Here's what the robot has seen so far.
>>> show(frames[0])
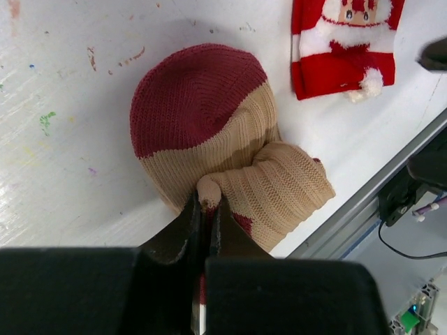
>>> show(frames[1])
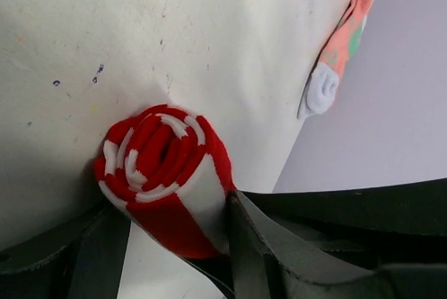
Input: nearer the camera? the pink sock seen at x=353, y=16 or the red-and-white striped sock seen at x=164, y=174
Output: The red-and-white striped sock.
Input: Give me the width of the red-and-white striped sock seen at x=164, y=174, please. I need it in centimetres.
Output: About 5.2 centimeters.
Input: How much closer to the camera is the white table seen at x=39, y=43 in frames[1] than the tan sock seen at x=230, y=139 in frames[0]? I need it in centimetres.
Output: 5.6 centimeters.
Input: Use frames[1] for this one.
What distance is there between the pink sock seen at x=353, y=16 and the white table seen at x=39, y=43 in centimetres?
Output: About 49.7 centimeters.
